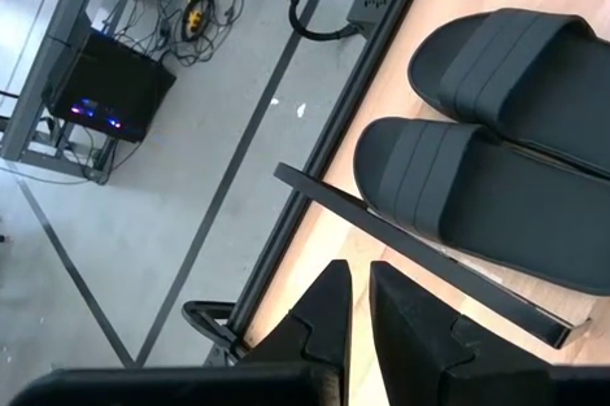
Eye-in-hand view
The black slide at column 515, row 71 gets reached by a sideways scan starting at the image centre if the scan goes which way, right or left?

right

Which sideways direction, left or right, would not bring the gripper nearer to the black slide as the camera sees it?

left

